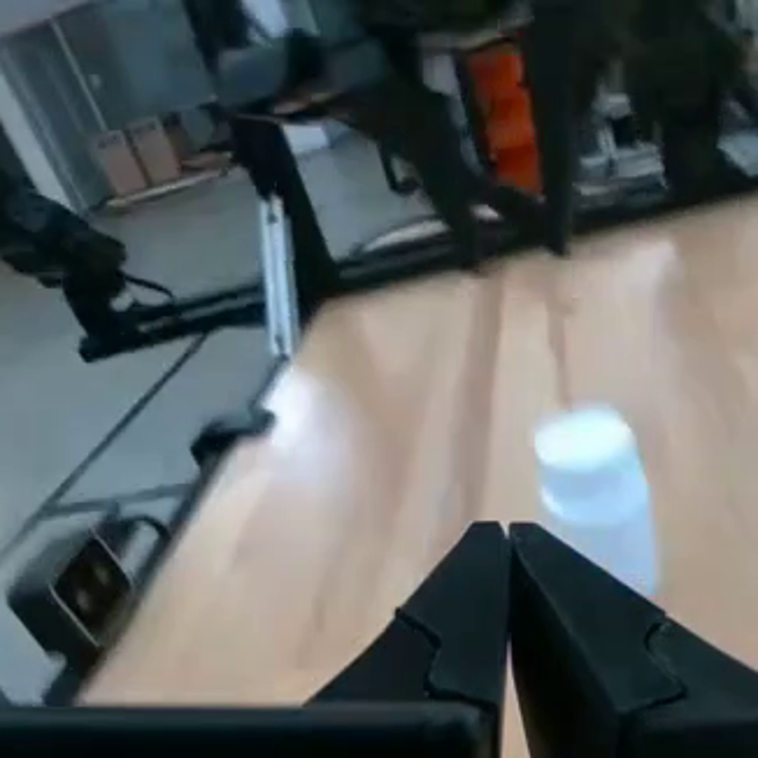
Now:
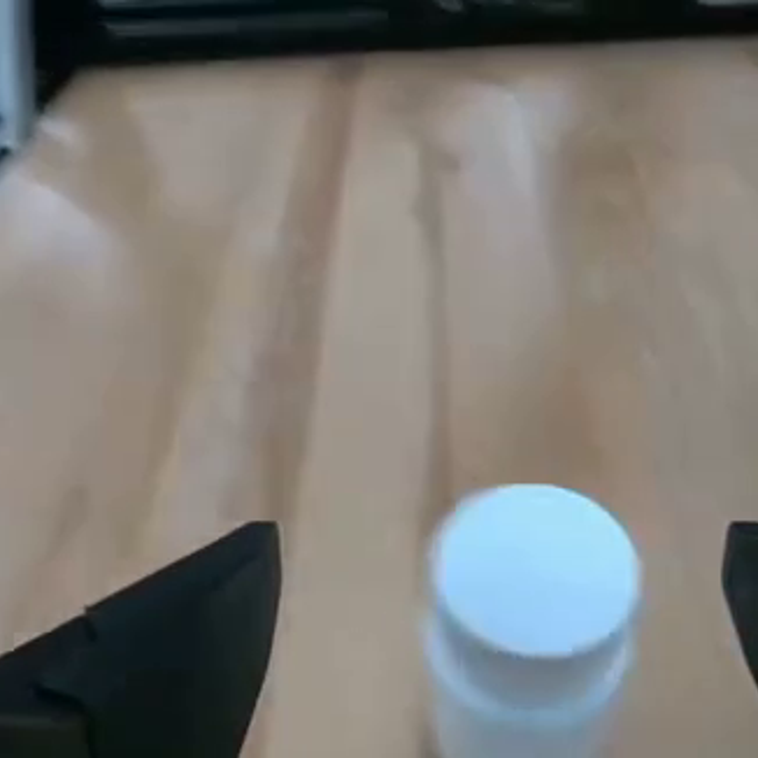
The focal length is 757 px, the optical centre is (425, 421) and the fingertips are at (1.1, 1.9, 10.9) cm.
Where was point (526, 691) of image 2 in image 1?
[582, 497]
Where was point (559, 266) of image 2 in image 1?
[655, 361]
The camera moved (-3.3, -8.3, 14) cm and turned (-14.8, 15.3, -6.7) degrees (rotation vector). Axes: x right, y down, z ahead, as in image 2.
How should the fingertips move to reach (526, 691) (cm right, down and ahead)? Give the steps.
In image 1: (582, 497)
Lens distortion: small
With the camera's turn undone = (582, 497) rotated by (14.8, -15.3, 6.7) degrees = (379, 306)
Disparity in y = 306 − 691 = -385 px
Pixels from centre = 306 − 421 = -115 px
Depth = (focal length × move down − pixels from centre × move ahead) / disparity = (757 × (-8.3) − (-115) × 14) / (-385) = (-6283.1 − (-1610)) / (-385) = -4673.1 / (-385) = 12.1 cm
Right of the camera = (x − centre x) × depth / focal length = (526 − 425) × 12.1 / 757 = 1.6 cm
Down from the camera = (y − centre y) × depth / focal length = (691 − 421) × 12.1 / 757 = 4.3 cm
Offset = (right, down, depth) − fingertips = (1.6, 4.3, 12.1) − (1.1, 1.9, 10.9) = (0.5, 2.4, 1.2) cm
Between the fingers? no
